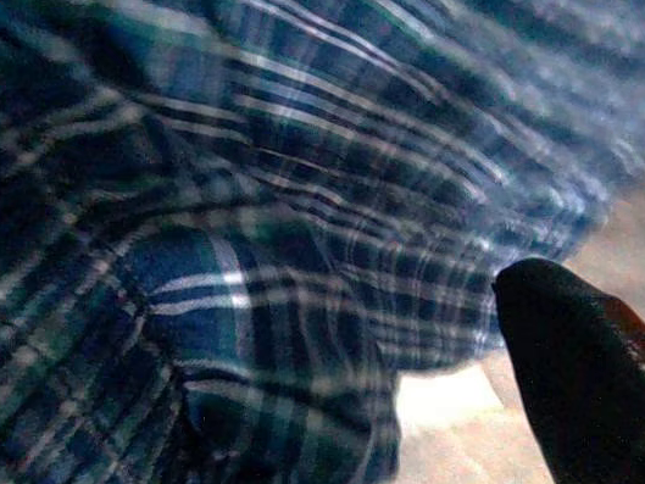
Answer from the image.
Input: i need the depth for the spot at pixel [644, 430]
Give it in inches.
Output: 2.5 inches.
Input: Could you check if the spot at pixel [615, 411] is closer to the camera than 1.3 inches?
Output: No.
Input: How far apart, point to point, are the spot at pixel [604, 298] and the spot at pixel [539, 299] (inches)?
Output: 0.4 inches.
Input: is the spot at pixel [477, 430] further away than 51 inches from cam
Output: No.
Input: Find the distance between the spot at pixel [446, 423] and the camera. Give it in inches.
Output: 28.7 inches.
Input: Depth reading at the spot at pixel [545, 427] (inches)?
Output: 3.3 inches.
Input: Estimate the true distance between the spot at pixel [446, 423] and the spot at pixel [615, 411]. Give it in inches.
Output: 28.4 inches.
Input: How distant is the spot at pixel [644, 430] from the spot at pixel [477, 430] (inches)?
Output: 28.5 inches.
